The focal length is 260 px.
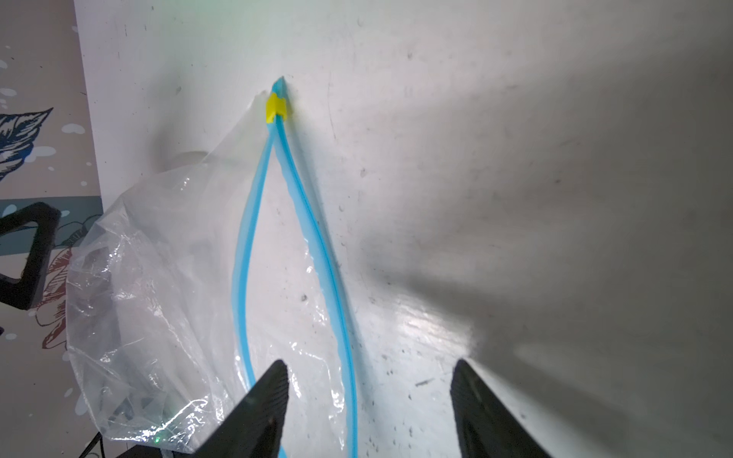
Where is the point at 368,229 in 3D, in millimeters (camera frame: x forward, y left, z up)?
(125, -1, -1)

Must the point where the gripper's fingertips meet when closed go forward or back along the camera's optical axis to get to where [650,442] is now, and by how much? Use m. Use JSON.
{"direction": "back", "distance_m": 0.018}

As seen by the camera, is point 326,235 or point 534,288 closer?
point 534,288

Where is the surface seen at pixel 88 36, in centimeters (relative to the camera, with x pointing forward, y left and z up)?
(38.5, 41.9, 26.6)

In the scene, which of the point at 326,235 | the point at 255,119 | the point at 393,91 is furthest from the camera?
the point at 255,119

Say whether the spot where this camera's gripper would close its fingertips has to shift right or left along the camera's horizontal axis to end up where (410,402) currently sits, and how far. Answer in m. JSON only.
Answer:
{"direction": "right", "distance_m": 0.020}

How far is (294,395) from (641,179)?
205mm

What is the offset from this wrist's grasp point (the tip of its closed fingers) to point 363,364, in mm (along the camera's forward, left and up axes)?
(43, 3, -19)

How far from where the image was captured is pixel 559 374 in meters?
0.09

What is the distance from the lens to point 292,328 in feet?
0.55

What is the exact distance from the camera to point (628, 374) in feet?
0.26

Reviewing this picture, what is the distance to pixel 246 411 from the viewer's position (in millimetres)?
70

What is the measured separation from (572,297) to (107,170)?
1.937 feet

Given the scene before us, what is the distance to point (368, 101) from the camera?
0.382 feet

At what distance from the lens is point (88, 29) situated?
0.38 metres

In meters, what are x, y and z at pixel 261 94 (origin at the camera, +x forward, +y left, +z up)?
(0.160, 0.066, 0.076)

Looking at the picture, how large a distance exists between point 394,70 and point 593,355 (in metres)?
0.12

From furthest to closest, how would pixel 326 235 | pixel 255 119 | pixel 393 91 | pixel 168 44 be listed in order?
pixel 168 44
pixel 255 119
pixel 326 235
pixel 393 91

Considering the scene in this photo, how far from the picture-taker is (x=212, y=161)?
0.20m

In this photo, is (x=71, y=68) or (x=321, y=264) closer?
(x=321, y=264)

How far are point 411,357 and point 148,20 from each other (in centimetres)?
36.3

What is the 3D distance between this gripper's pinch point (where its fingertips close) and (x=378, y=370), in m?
0.04

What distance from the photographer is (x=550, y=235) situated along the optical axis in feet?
0.28

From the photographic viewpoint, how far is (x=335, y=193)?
0.13 m

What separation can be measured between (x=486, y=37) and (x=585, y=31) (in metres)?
0.03

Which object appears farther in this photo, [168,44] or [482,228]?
[168,44]

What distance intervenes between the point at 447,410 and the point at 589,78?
0.13 m
